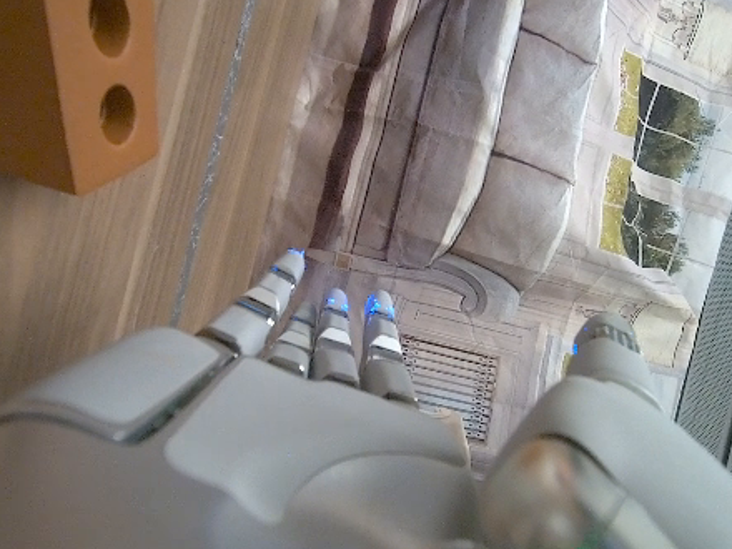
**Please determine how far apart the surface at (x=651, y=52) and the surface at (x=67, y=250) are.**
90.1 cm

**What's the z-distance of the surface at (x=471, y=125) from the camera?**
56.3 cm

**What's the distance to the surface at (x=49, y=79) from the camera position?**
11.6 cm

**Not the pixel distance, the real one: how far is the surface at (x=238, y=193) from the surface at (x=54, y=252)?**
26.2 cm

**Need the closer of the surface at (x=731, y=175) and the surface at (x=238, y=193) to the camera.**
the surface at (x=238, y=193)

